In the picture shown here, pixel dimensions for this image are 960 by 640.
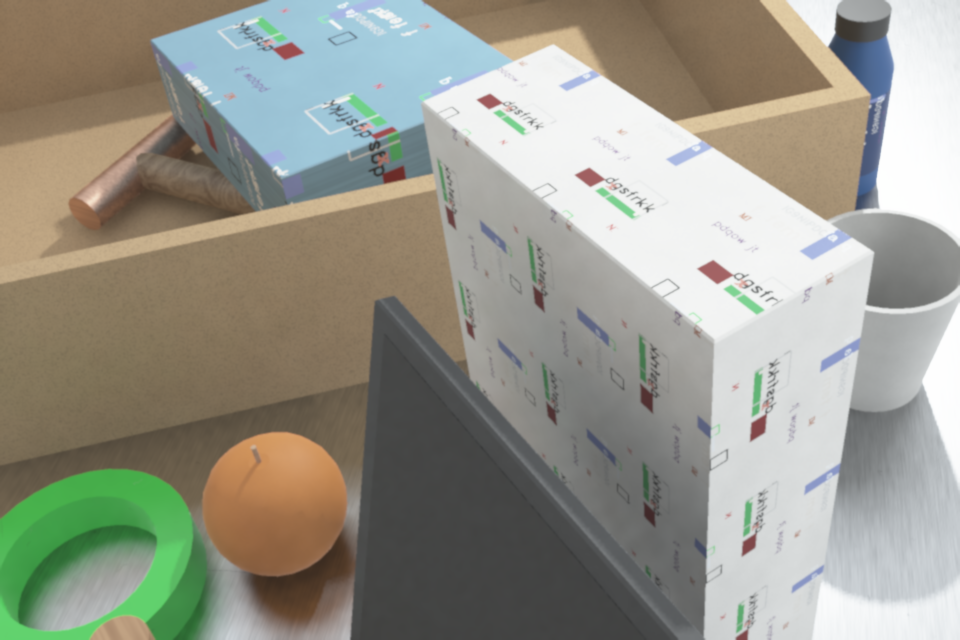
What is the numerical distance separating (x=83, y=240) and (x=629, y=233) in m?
0.522

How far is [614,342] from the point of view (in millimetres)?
356

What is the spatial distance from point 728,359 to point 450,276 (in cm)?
29.5

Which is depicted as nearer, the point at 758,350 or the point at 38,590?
the point at 758,350

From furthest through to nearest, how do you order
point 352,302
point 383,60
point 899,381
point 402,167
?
point 383,60
point 402,167
point 352,302
point 899,381

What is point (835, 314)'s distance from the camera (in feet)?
1.077

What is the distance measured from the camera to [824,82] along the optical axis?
23.05 inches

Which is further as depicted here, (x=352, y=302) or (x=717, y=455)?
(x=352, y=302)

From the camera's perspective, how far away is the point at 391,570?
16.71 inches

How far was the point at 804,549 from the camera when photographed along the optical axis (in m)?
0.409

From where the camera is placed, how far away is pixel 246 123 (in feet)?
2.165

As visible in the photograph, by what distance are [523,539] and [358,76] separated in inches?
16.96

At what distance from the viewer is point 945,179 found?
699mm

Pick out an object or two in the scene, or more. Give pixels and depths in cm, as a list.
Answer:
- box [316,92]: 68.1 cm

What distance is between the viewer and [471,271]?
0.442 metres

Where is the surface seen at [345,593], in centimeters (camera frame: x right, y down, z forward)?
(-6.4, 13.0, 52.9)

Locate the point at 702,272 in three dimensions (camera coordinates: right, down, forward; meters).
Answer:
(0.064, -0.014, 0.322)

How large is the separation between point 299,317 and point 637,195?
0.280 metres
